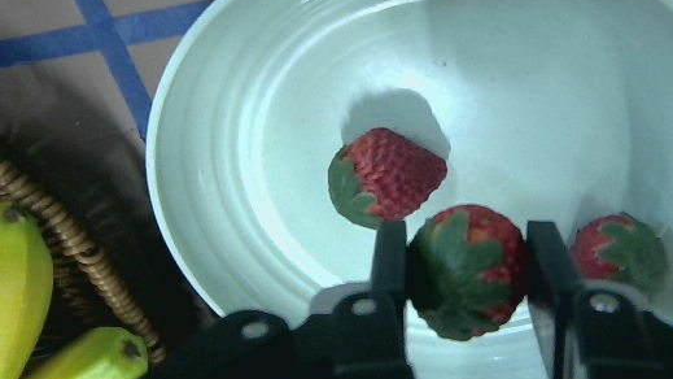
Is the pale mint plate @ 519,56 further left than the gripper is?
No.
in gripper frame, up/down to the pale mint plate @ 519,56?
In gripper coordinates, the vertical delta from the gripper's pointing axis to the pale mint plate @ 519,56 is 1.8 inches up.
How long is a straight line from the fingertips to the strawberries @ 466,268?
From the end effector fingertips to the strawberries @ 466,268 it is 0.9 inches.
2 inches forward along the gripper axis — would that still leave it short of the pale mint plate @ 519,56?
No.
